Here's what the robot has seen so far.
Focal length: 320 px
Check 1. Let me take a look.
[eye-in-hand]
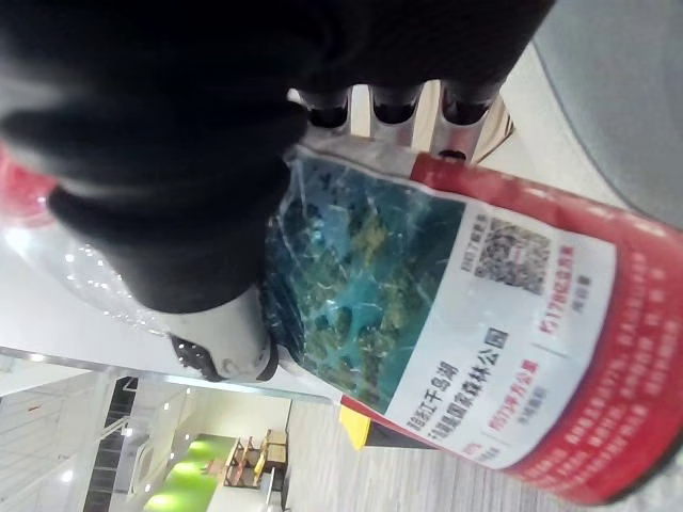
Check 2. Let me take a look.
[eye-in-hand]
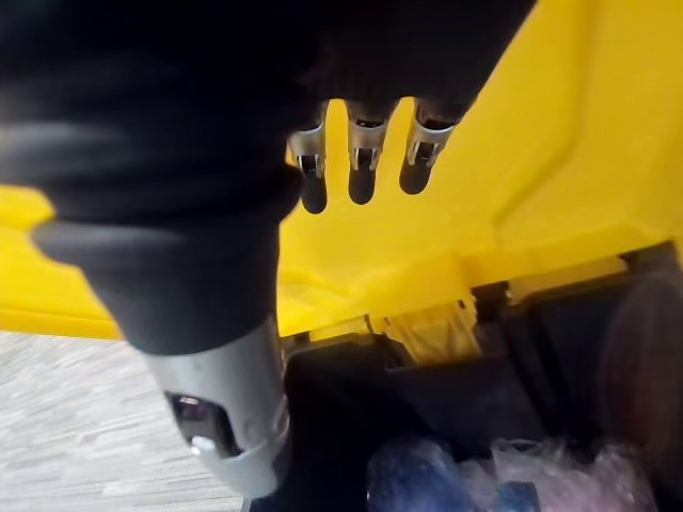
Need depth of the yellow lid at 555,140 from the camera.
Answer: 19.9 cm
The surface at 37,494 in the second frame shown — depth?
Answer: 111.4 cm
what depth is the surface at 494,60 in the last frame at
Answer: 6.3 cm
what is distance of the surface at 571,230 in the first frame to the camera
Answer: 6.5 cm
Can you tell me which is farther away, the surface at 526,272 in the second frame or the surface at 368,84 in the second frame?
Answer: The surface at 526,272 in the second frame
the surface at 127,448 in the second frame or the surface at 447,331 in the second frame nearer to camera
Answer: The surface at 447,331 in the second frame
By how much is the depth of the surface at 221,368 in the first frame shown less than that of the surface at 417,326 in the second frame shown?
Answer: 21.0 cm
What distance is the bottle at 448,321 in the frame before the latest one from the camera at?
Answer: 6.8 cm
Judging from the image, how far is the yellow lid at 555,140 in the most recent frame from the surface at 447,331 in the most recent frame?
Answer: 16.2 cm
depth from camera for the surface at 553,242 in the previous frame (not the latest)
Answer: 6.6 cm
